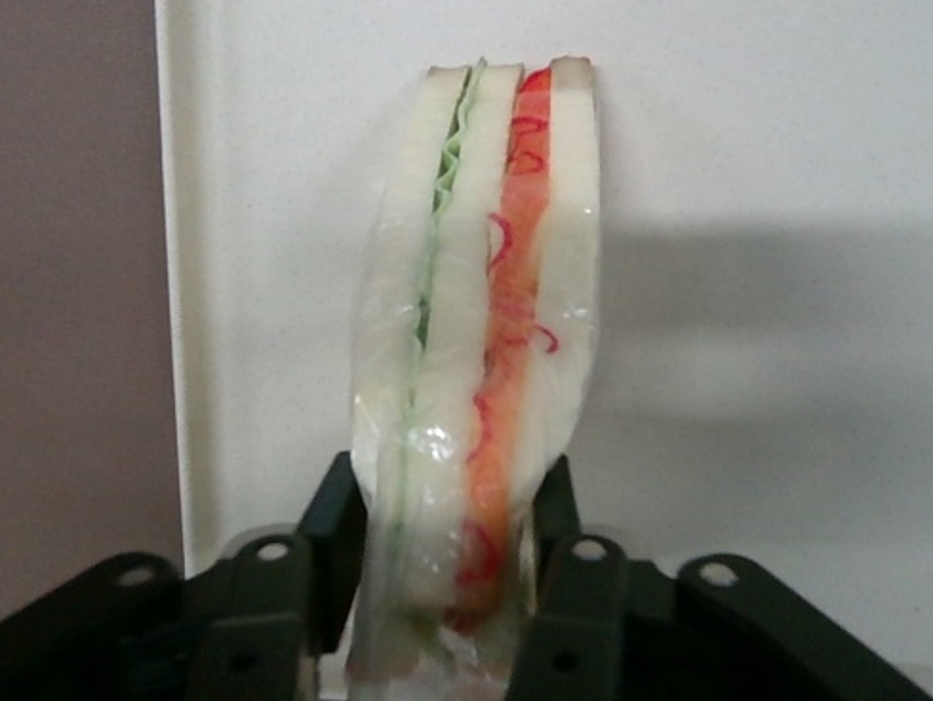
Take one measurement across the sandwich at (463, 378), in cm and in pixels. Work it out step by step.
Physical size ≈ 4.6 cm
Opposite edges: (351, 374), (587, 384)
Size in pixels = √((587 − 351)² + (384 − 374)²) = 236 px
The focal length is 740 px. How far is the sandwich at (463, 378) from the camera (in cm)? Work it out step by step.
Distance = focal length × physical size / size in pixels = 740 × 4.6 / 236 = 14.4 cm
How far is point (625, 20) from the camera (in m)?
0.202
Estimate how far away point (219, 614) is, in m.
0.102
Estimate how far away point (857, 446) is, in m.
0.219
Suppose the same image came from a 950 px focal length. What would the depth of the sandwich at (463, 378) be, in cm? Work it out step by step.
Distance = focal length × physical size / size in pixels = 950 × 4.6 / 236 = 18.5 cm
